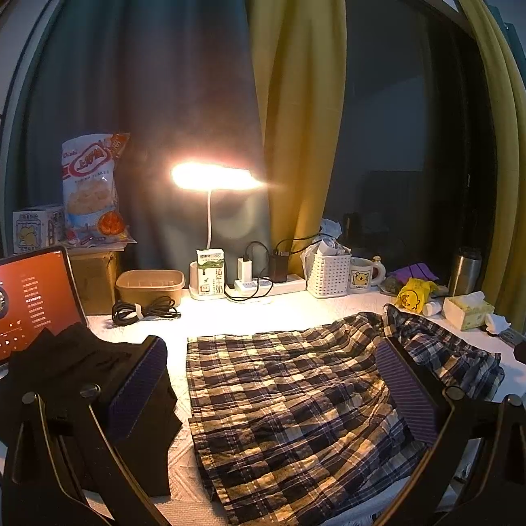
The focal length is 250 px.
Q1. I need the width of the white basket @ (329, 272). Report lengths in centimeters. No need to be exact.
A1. I'd put it at 11 centimeters.

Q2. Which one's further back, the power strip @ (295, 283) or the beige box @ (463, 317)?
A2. the power strip

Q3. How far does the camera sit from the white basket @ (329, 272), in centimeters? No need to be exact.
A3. The depth is 62 centimeters.

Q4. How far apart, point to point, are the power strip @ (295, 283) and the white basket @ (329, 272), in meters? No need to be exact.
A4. Looks like 0.10 meters.

